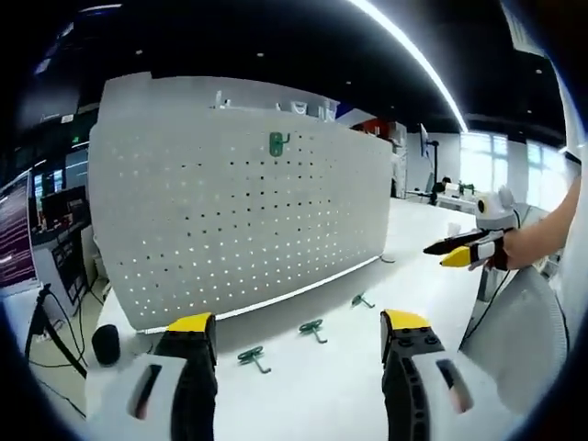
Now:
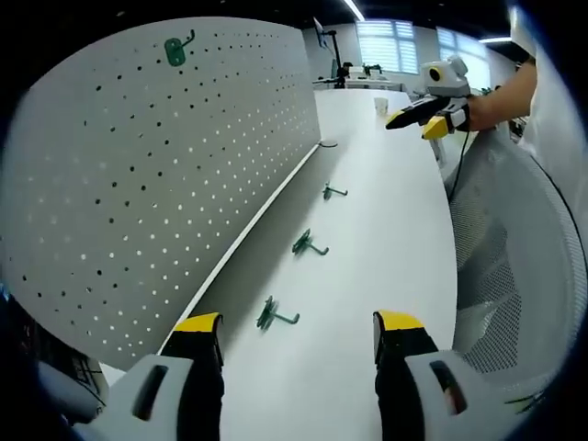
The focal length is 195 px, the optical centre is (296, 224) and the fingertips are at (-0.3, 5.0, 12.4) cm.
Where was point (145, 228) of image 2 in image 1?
[207, 254]
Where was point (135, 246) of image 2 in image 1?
[194, 259]
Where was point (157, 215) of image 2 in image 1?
[219, 250]
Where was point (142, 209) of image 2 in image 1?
[211, 241]
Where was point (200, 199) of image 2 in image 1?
[254, 259]
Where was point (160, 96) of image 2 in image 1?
[255, 174]
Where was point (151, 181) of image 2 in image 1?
[228, 227]
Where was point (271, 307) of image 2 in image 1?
[256, 354]
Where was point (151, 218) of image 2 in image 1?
[214, 250]
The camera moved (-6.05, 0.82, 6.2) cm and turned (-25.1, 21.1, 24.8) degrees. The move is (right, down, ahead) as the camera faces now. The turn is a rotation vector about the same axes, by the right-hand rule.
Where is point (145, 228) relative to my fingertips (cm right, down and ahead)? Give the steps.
Same point in image 1: (207, 254)
Lens distortion: too large to triangulate
Estimated depth ≈ 17.0 cm
Right of the camera ≈ -16.9 cm
Down from the camera ≈ 0.5 cm
From the fingertips = (right, down, depth) − fingertips = (-16.9, 0.5, 17.0) − (-0.3, 5.0, 12.4) = (-16.6, -4.5, 4.6) cm
Is that point where the fingertips would close? no
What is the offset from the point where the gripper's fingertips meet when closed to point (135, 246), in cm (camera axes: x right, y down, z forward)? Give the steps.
Same point in image 1: (194, 259)
Lens distortion: too large to triangulate
Estimated depth ≈ 16.0 cm
Right of the camera ≈ -17.9 cm
Down from the camera ≈ 2.5 cm
From the fingertips = (right, down, depth) − fingertips = (-17.9, 2.5, 16.0) − (-0.3, 5.0, 12.4) = (-17.6, -2.5, 3.6) cm
Is that point where the fingertips would close? no
